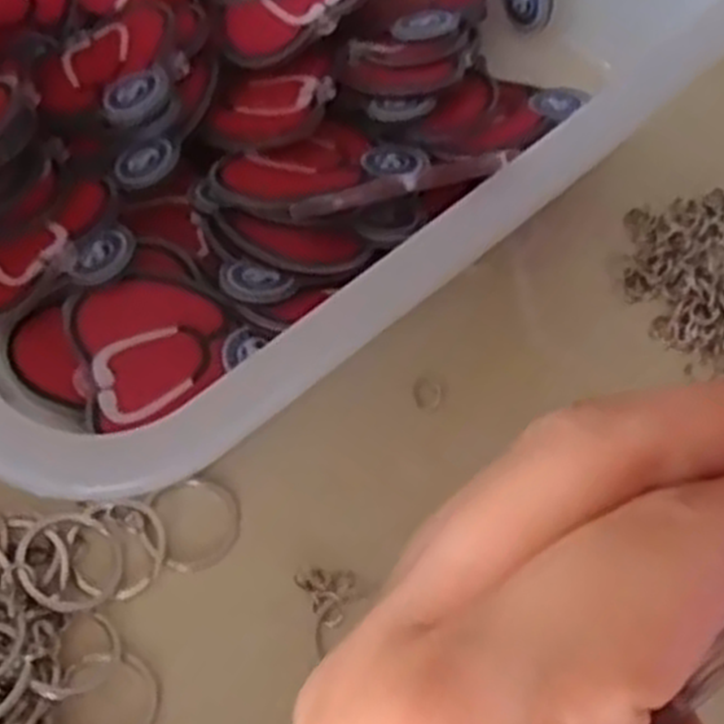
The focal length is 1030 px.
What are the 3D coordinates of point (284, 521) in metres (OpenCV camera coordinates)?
(-0.019, 0.040, 0.256)

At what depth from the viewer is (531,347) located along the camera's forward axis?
0.276 m

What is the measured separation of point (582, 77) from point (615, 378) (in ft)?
0.370

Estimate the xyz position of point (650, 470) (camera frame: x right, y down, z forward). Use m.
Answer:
(0.035, 0.013, 0.123)

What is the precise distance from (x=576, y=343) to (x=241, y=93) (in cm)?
12.0

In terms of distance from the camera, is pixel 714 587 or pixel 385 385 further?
pixel 385 385

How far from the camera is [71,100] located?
0.290 metres

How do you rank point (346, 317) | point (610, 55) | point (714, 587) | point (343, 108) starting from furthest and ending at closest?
1. point (610, 55)
2. point (343, 108)
3. point (346, 317)
4. point (714, 587)

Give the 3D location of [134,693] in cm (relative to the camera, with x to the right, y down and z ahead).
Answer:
(-5.2, 7.6, 23.1)

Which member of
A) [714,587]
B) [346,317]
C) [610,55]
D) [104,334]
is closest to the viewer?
[714,587]

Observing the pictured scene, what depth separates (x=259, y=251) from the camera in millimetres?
260

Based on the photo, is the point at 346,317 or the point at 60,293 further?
the point at 60,293

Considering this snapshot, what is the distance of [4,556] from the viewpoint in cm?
23.4

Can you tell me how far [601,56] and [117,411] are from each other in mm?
190

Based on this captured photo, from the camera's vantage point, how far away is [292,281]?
0.838 ft

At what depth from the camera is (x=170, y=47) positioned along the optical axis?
0.293m

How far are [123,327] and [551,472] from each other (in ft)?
0.530

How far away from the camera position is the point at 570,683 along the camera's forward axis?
3.97 inches

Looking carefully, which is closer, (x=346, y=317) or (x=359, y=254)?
(x=346, y=317)

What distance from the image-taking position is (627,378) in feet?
0.904

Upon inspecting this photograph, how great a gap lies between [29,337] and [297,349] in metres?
0.089

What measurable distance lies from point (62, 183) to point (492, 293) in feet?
0.392

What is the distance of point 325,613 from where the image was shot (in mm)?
242
